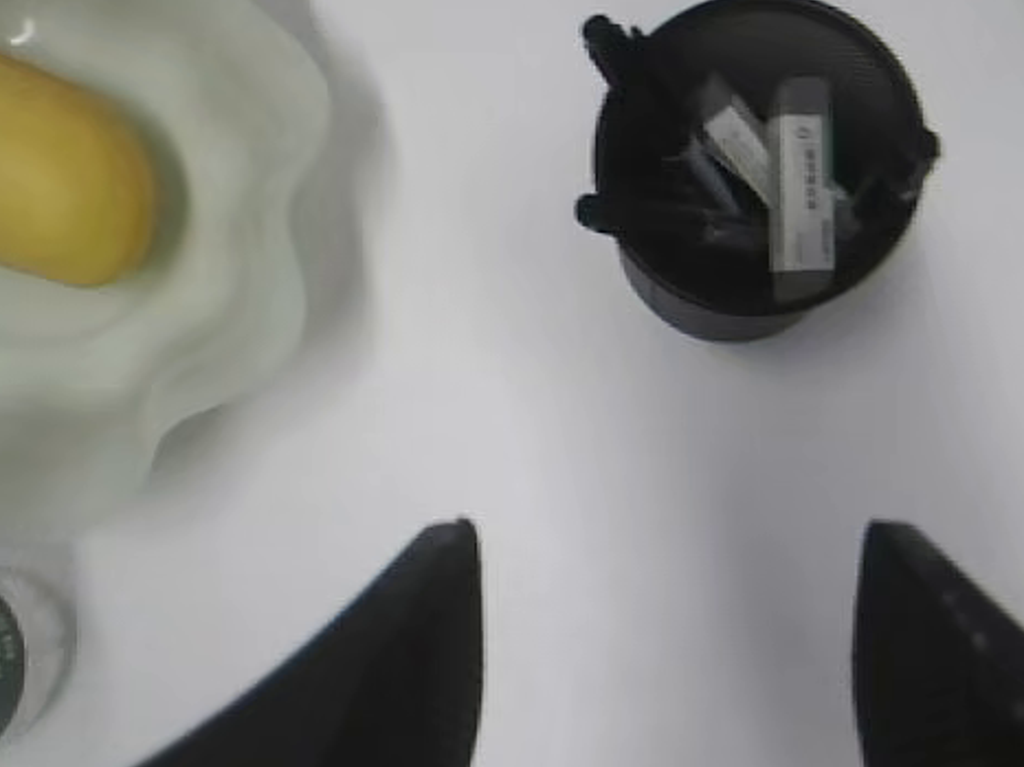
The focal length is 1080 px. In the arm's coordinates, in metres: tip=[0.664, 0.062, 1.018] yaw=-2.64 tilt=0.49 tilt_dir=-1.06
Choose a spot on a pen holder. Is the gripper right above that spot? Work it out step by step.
Pen holder: pixel (754, 40)
Where the gripper would land: (658, 498)
Error right in the image ≈ 0.024 m
Error up in the image ≈ 0.120 m
Image right, in the arm's axes = (cos(yaw), sin(yaw)) = (cos(-2.64), sin(-2.64)) = (-0.877, -0.481)
Image up, in the arm's axes = (-sin(yaw), cos(yaw)) = (0.481, -0.877)
Move = error right × image right + error up × image up = 0.024 × (-0.877, -0.481) + 0.120 × (0.481, -0.877) = (0.037, -0.117) m
New position = tip + move = (0.664, 0.062) + (0.037, -0.117) = (0.701, -0.055) m
Distance to move = √(0.037² + (-0.117)²) = 0.123 m
Lined up (within 0.02 m)? 0.123 ≥ 0.02, so no
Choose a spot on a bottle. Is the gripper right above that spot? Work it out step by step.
Bottle: pixel (7, 636)
Where the gripper would land: (658, 498)
Error right in the image ≈ -0.195 m
Error up in the image ≈ -0.039 m
Image right, in the arm's axes = (cos(yaw), sin(yaw)) = (cos(-2.64), sin(-2.64)) = (-0.877, -0.481)
Image up, in the arm's axes = (-sin(yaw), cos(yaw)) = (0.481, -0.877)
Move = error right × image right + error up × image up = -0.195 × (-0.877, -0.481) + (-0.039) × (0.481, -0.877) = (0.152, 0.128) m
New position = tip + move = (0.664, 0.062) + (0.152, 0.128) = (0.816, 0.190) m
Distance to move = √(0.152² + 0.128²) = 0.199 m
Lined up (within 0.02 m)? 0.199 ≥ 0.02, so no
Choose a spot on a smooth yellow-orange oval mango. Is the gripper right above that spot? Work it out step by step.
Smooth yellow-orange oval mango: pixel (45, 168)
Where the gripper would land: (658, 498)
Error right in the image ≈ -0.182 m
Error up in the image ≈ 0.099 m
Image right, in the arm's axes = (cos(yaw), sin(yaw)) = (cos(-2.64), sin(-2.64)) = (-0.877, -0.481)
Image up, in the arm's axes = (-sin(yaw), cos(yaw)) = (0.481, -0.877)
Move = error right × image right + error up × image up = -0.182 × (-0.877, -0.481) + 0.099 × (0.481, -0.877) = (0.207, 0.001) m
New position = tip + move = (0.664, 0.062) + (0.207, 0.001) = (0.871, 0.063) m
Distance to move = √(0.207² + 0.001²) = 0.207 m
Lined up (within 0.02 m)? 0.207 ≥ 0.02, so no
